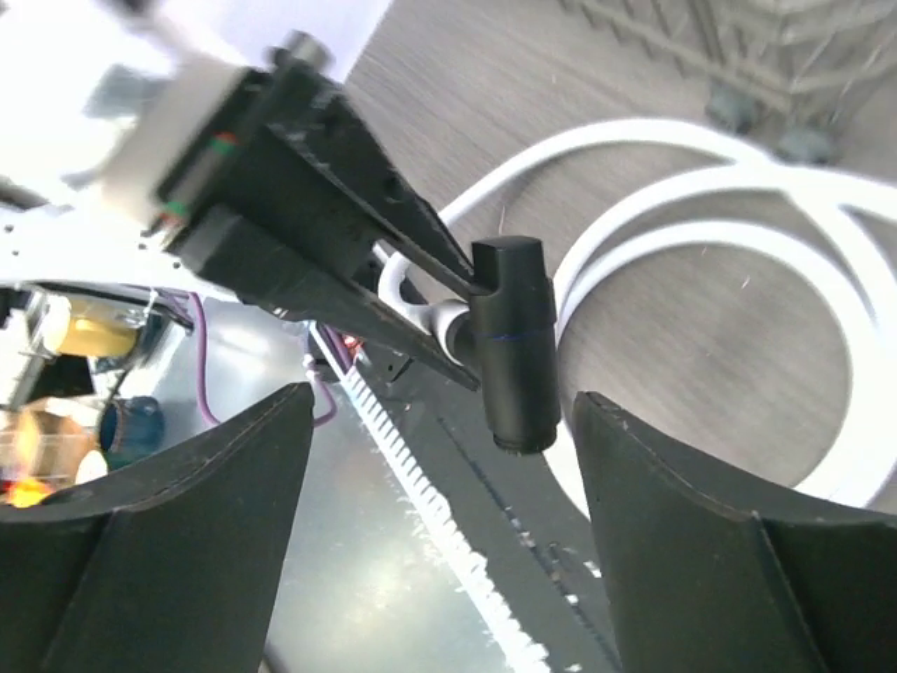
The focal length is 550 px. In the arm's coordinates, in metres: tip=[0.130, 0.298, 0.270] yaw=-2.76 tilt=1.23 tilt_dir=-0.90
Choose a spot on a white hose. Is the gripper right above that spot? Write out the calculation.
White hose: pixel (855, 470)
Where the gripper would land: (484, 409)
Error right in the image: about 0.079 m
Error up in the image: about -0.015 m
Image right, in the arm's axes = (cos(yaw), sin(yaw)) = (cos(-2.76), sin(-2.76)) = (-0.928, -0.372)
Image up, in the arm's axes = (-sin(yaw), cos(yaw)) = (0.372, -0.928)
Move = error right * image right + error up * image up = 0.079 * (-0.928, -0.372) + (-0.015) * (0.372, -0.928) = (-0.079, -0.015) m
New position = tip + move = (0.130, 0.298) + (-0.079, -0.015) = (0.051, 0.283) m
Distance to move = sqrt((-0.079)^2 + (-0.015)^2) = 0.080 m
Lined up (within 0.02 m)? 0.080 >= 0.02, so no
